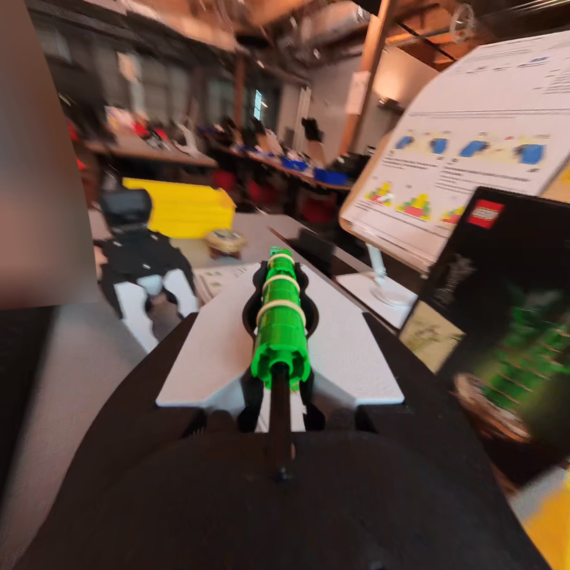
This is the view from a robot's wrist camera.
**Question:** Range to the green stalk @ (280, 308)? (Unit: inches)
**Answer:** Close to 3.2 in.

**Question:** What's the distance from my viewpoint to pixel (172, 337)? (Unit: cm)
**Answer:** It's 8.3 cm away.

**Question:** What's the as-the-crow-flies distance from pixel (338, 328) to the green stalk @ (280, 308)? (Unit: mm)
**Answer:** roughly 23 mm

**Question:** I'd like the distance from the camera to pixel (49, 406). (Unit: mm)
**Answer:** Depth: 241 mm.

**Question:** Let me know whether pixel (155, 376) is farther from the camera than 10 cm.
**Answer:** no

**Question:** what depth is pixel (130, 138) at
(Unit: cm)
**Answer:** It's about 199.7 cm away.

